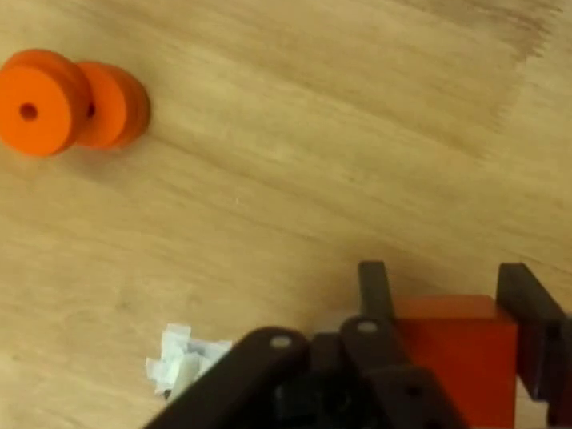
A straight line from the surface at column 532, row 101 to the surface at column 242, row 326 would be 7.0 in long.
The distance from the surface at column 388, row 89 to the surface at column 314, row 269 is 3.7 in.
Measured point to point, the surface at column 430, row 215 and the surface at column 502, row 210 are 1.3 in apart.
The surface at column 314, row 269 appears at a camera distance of 11.3 in.
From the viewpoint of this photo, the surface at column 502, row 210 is 10.4 in away.
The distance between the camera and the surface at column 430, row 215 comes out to 10.6 in.
